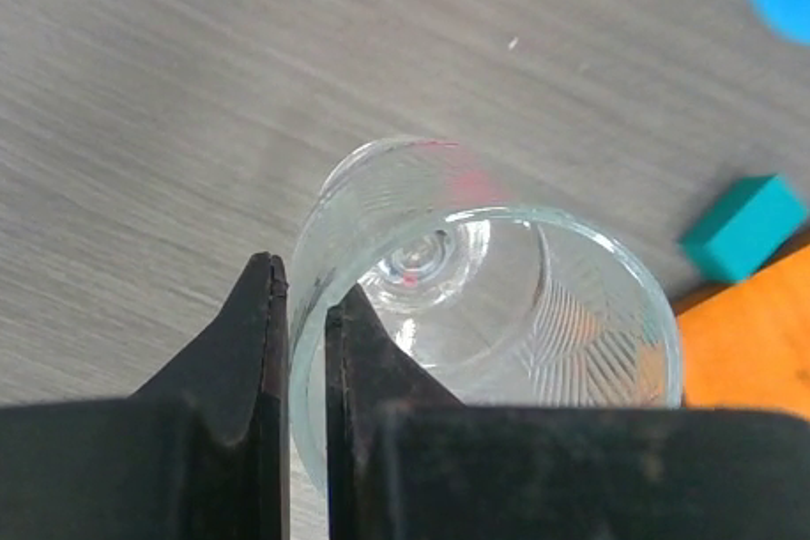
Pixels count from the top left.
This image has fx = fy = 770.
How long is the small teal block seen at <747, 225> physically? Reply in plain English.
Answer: It measures roughly 57 mm.
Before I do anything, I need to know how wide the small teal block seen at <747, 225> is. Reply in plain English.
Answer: My estimate is 33 mm.
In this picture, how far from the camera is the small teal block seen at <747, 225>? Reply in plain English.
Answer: Looks like 350 mm.
